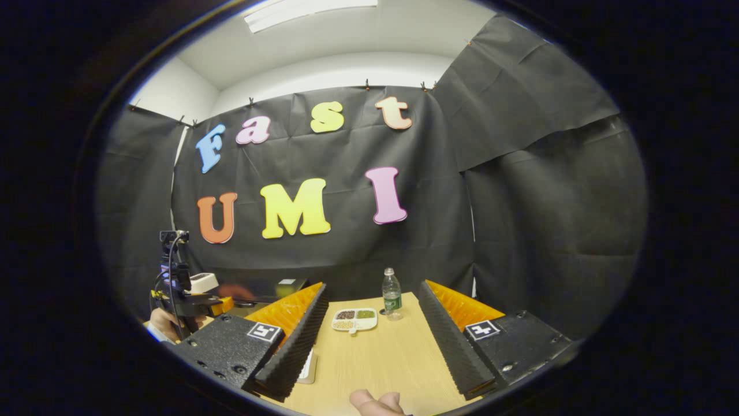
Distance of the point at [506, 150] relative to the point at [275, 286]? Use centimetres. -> About 101.4 centimetres apart.
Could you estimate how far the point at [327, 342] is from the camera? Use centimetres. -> Looks like 41.0 centimetres.
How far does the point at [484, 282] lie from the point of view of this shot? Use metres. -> About 0.805 metres.
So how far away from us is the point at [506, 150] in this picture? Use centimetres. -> The depth is 55.9 centimetres.
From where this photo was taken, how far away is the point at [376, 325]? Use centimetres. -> I'd estimate 49.8 centimetres.
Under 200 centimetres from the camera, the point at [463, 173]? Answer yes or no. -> Yes
